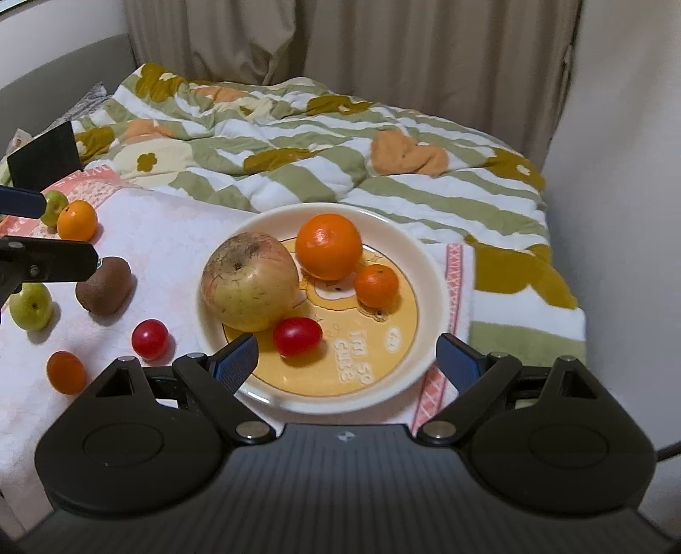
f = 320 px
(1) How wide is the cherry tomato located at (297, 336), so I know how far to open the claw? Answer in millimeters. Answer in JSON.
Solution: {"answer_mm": 34}
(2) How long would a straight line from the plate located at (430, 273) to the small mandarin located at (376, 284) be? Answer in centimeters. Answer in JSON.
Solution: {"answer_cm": 5.0}
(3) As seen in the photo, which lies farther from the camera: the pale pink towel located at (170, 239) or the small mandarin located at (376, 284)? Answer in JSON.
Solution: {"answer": "pale pink towel"}
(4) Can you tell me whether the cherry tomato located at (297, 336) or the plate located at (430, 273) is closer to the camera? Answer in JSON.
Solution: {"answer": "cherry tomato"}
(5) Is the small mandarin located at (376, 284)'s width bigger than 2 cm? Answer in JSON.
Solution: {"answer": true}
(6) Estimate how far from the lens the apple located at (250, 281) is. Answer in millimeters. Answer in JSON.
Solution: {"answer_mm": 199}
